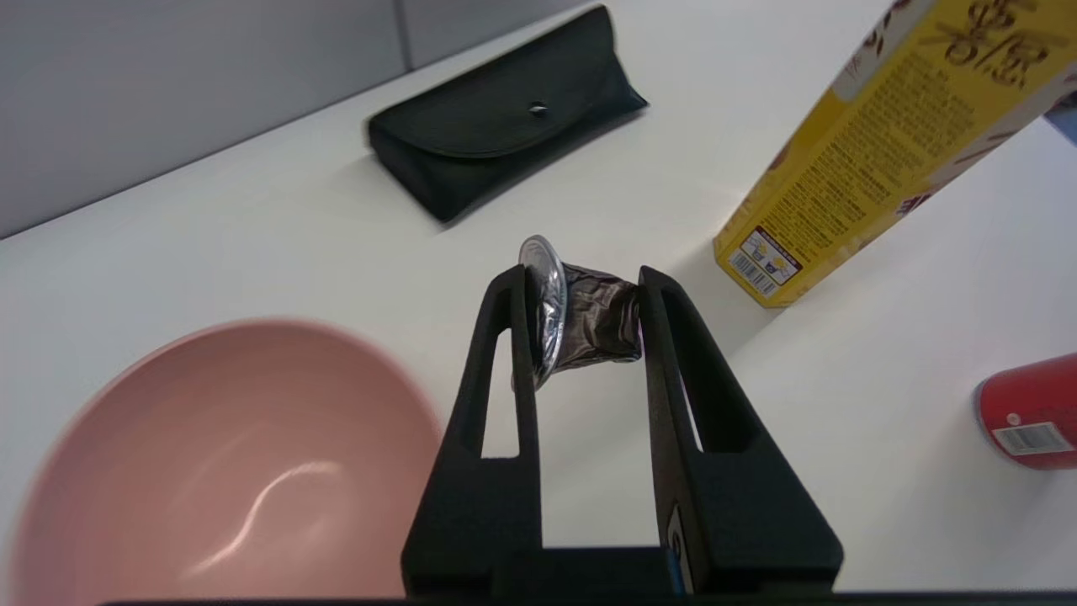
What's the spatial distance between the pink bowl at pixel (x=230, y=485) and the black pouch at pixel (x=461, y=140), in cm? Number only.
21.5

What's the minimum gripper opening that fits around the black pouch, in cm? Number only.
7.4

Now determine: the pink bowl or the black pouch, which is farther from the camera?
black pouch

